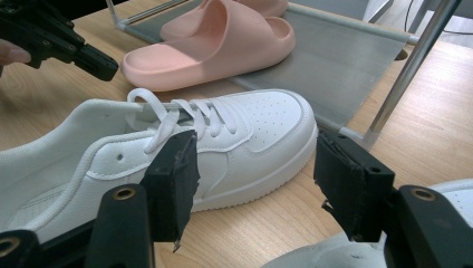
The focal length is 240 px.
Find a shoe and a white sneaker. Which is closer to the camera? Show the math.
Shoe: pixel (174, 64), depth ≈ 30.1 cm
White sneaker: pixel (254, 126), depth ≈ 19.3 cm
Comparison: 19.3 < 30.1
Answer: white sneaker
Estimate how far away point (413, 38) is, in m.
0.39
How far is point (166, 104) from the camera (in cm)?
18.3
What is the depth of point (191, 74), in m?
0.30
